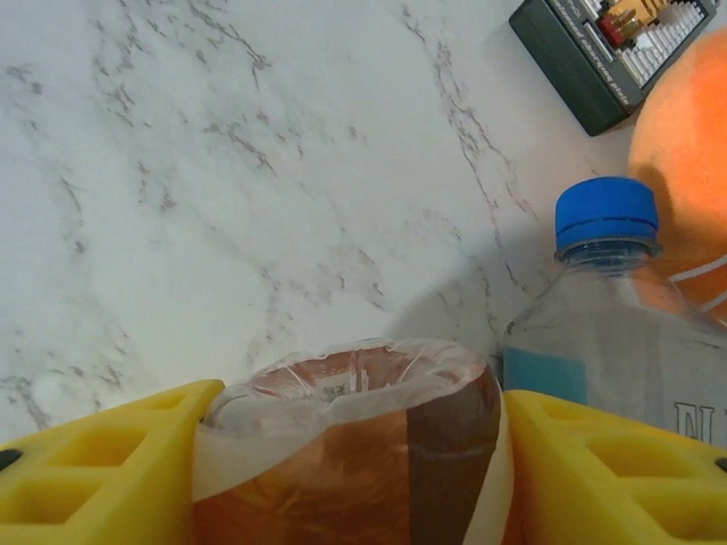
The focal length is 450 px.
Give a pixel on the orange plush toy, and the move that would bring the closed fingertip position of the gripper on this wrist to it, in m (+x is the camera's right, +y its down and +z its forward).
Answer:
(693, 170), offset (0.108, -0.063, 0.050)

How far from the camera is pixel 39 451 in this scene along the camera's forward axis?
0.066 m

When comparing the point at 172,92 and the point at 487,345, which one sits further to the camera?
the point at 487,345

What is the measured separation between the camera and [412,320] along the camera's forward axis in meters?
0.142

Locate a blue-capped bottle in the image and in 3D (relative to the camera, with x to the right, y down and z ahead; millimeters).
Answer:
(613, 330), at (67, 16, 118)

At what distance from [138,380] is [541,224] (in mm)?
152

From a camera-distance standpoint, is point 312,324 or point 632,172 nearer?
point 312,324

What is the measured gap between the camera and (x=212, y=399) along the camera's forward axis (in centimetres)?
8.5

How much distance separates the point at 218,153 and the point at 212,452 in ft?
0.279

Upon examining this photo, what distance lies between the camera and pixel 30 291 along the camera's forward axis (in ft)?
0.326

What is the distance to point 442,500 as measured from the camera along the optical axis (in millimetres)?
66

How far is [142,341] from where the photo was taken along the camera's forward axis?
107 mm

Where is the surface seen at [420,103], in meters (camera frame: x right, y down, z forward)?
(0.022, -0.062, 0.164)

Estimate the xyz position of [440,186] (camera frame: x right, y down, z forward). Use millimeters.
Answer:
(28, -30, 159)

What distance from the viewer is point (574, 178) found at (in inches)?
7.64

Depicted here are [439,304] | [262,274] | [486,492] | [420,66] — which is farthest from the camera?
[420,66]

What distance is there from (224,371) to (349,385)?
0.133 ft

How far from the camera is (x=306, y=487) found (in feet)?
0.205

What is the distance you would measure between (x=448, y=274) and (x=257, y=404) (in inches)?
3.66
